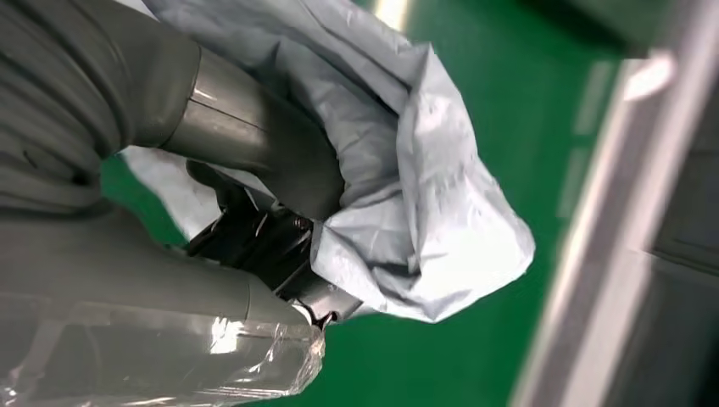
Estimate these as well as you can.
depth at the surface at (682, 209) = 171cm
